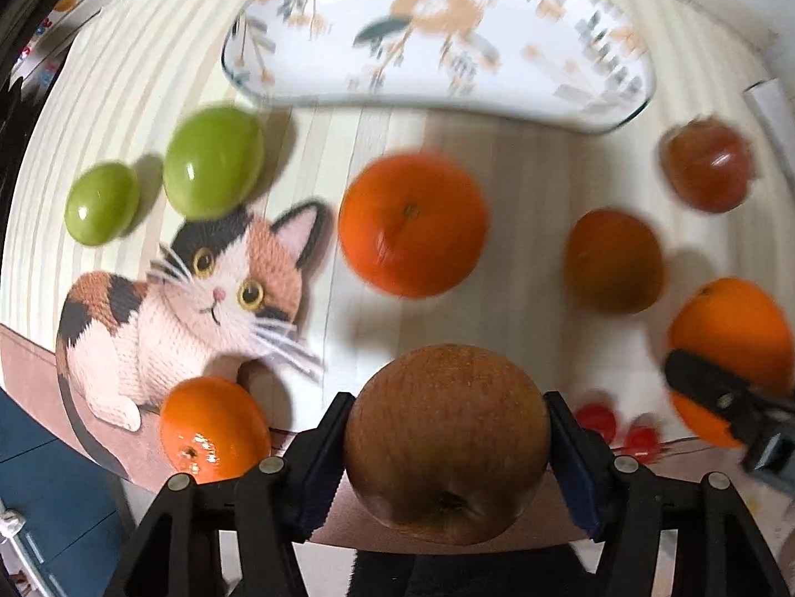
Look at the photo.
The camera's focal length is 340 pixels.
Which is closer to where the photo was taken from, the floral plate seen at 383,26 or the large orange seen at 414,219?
The large orange

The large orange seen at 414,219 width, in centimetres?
Approx. 6.1 cm

